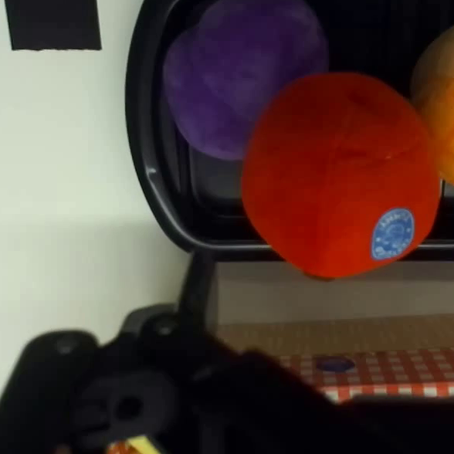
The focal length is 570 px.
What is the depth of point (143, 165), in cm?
29.9
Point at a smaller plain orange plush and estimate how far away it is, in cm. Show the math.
Location: (338, 173)
Edge pixels: (314, 74), (359, 273)
Size in the image = √((359 - 314)² + (273 - 74)²) = 204 px
Physical size ≈ 7.8 cm
Depth = focal length × physical size / size in the image = 570 × 7.8 / 204 = 21.8 cm
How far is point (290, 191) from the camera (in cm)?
20.7
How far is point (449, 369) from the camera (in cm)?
25.8
